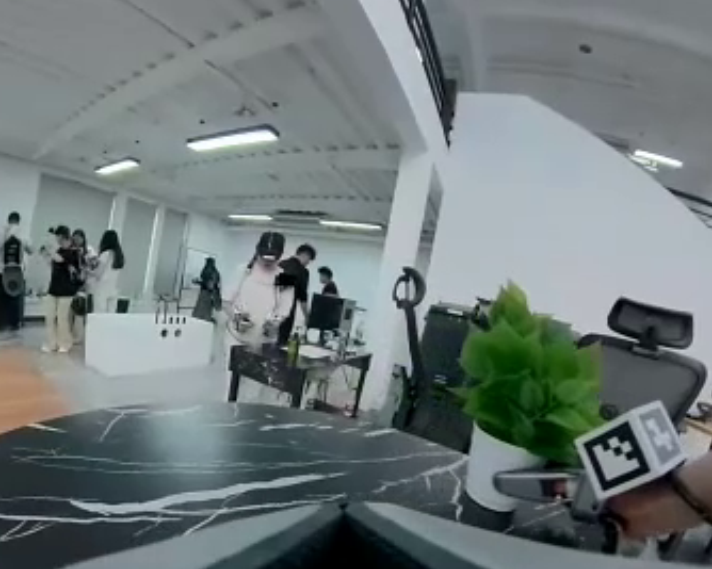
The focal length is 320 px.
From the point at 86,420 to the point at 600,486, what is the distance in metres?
0.620

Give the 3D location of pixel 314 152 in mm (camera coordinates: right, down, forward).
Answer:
(-491, -1622, 3890)

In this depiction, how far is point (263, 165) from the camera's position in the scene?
4.299 metres

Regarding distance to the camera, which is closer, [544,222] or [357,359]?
[357,359]

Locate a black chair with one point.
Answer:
(644, 337)

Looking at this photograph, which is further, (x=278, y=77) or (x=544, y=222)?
(x=544, y=222)

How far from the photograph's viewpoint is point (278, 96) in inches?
109.27

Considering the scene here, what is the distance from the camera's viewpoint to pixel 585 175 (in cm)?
332.4

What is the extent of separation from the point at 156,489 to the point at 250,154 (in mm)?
4513

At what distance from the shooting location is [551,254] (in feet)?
10.928

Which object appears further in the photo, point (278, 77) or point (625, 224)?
point (625, 224)

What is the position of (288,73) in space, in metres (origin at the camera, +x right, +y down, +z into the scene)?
(-0.510, -1.705, 2.412)

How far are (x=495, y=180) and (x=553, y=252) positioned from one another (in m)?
1.049

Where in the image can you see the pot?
(497,463)

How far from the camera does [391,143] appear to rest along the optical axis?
338.7 centimetres

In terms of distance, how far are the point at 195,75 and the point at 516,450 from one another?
2960 millimetres

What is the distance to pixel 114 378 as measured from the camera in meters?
2.803

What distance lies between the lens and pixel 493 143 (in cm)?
369.8

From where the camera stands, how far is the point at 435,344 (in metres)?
2.724
